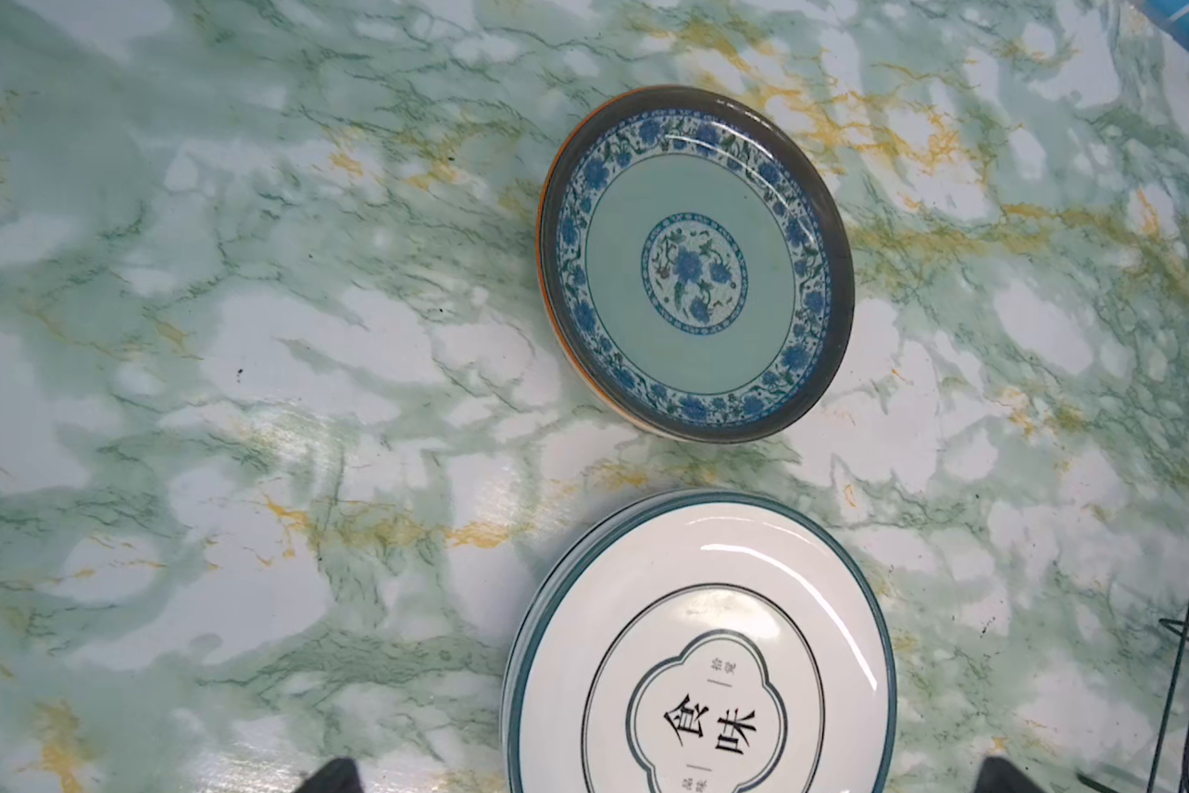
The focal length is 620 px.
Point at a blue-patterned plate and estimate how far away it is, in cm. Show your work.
Position in the image: (695, 262)
Edge pixels: (682, 87), (707, 440)
Apparent size = sqrt((707 - 682)**2 + (440 - 87)**2) = 354 px
True size ~ 15.1 cm
Depth = focal length * true size / apparent size = 620 * 15.1 / 354 = 26.4 cm
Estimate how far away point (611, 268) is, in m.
0.27
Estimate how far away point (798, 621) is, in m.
0.30
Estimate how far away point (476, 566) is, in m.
0.28
